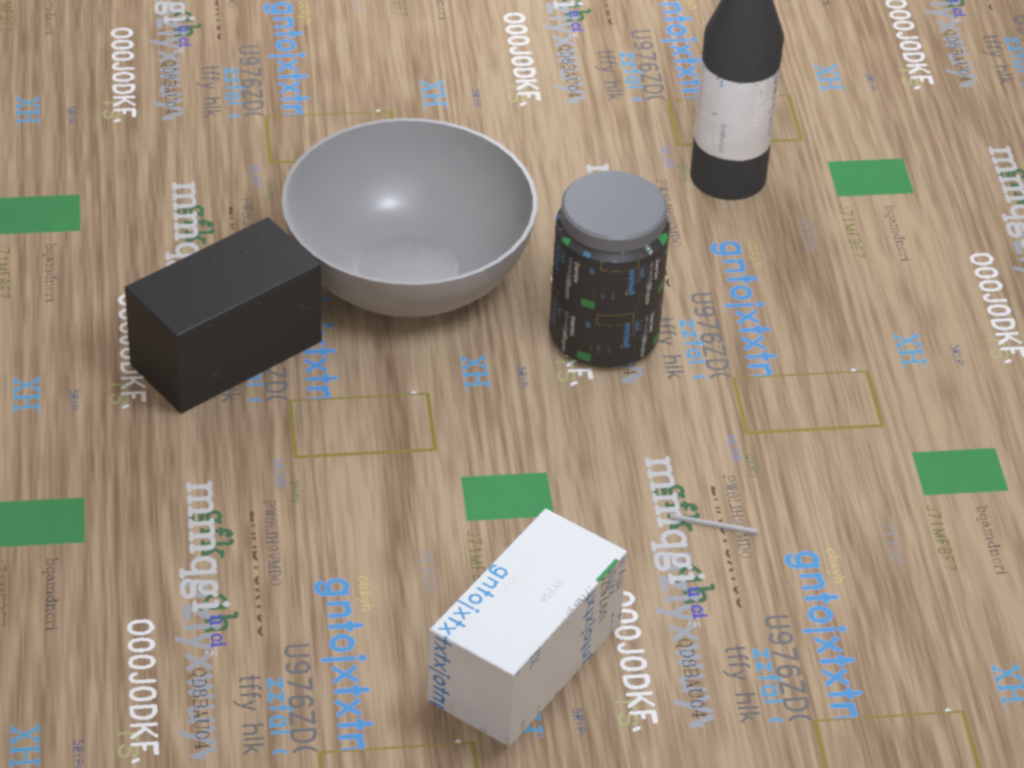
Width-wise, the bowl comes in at 0.2 m.
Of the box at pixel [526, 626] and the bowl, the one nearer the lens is the box.
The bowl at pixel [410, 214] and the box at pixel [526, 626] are 0.5 m apart.
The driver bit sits 2.1 m from the camera.
